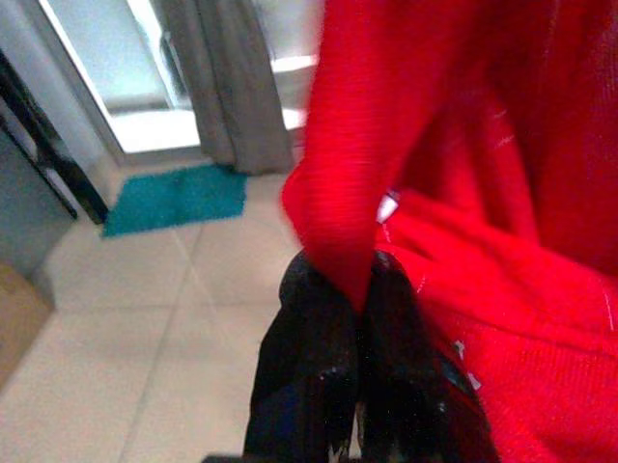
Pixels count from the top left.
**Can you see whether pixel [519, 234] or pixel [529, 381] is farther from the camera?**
pixel [519, 234]

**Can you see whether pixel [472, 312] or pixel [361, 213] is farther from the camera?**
pixel [472, 312]

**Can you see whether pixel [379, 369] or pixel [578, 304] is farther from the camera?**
pixel [578, 304]

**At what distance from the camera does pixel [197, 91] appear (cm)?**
115 centimetres

